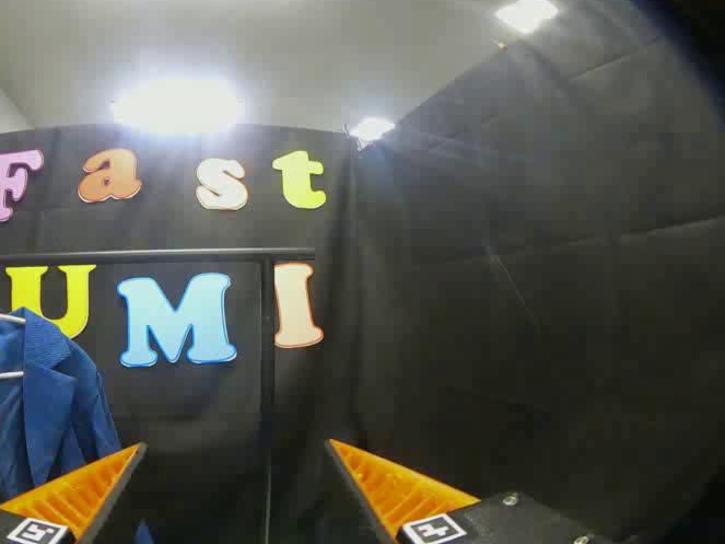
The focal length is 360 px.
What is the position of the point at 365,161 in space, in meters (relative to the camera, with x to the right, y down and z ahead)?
(0.039, -0.503, 1.375)

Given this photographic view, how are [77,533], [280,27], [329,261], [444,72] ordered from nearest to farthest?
[77,533], [329,261], [280,27], [444,72]

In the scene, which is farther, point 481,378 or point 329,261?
point 329,261

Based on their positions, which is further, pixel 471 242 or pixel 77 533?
pixel 471 242

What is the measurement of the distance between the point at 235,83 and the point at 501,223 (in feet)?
8.190

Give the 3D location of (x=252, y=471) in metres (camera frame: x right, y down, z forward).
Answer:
(-0.299, 0.727, 0.917)

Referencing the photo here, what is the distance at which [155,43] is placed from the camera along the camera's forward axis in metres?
1.606

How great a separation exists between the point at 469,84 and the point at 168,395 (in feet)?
4.426

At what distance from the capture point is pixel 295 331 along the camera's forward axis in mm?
1109

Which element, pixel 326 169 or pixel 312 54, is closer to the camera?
pixel 326 169

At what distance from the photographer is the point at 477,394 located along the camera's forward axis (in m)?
0.764

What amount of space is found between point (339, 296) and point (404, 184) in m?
0.486

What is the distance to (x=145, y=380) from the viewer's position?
82.8cm

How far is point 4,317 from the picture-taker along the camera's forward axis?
0.259 m

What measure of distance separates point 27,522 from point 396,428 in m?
1.072

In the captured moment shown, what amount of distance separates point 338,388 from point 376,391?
5.34 inches

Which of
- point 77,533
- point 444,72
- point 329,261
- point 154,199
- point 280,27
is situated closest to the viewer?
point 77,533

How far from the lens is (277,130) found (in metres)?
1.296

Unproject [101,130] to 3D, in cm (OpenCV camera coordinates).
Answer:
(-88.8, -62.5, 91.8)

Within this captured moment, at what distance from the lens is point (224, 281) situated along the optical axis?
1032mm

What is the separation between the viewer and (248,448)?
0.931 metres

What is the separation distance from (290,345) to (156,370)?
1.419 ft

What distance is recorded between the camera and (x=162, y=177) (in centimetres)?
101.4
